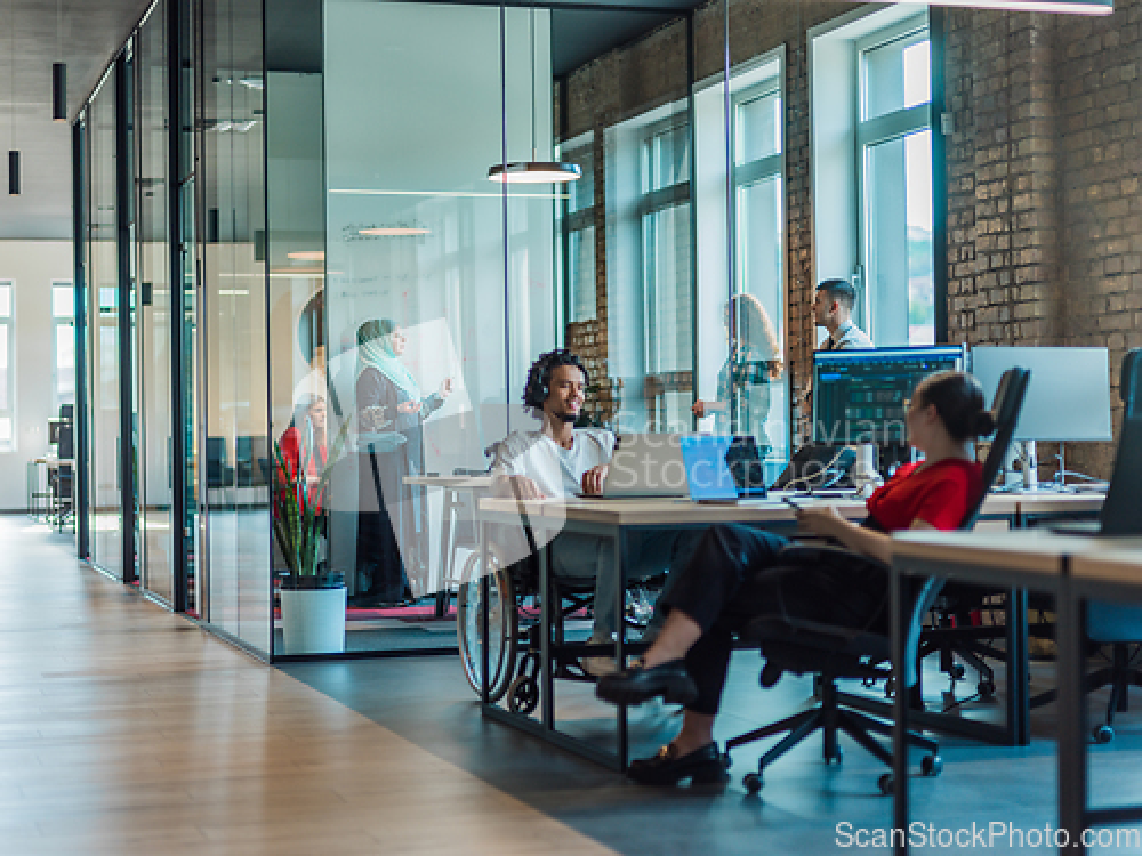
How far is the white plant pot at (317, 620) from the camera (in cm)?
625.4
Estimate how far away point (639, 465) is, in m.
4.277
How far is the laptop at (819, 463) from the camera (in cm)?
512.1
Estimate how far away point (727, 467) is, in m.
4.152
